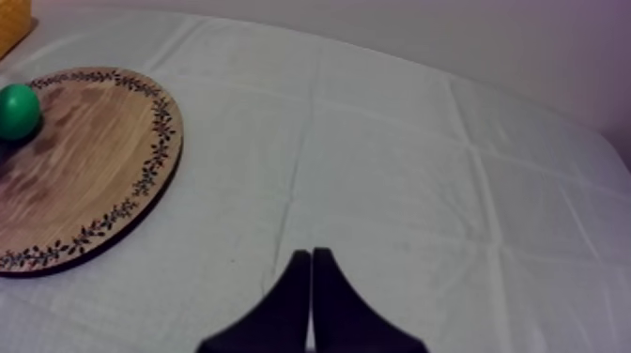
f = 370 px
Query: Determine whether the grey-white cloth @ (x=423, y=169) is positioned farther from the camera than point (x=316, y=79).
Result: No
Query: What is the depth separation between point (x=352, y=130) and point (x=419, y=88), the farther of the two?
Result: Roughly 10.9 centimeters
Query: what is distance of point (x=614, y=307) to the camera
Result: Roughly 33.1 centimeters
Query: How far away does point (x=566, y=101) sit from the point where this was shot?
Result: Roughly 62.1 centimeters
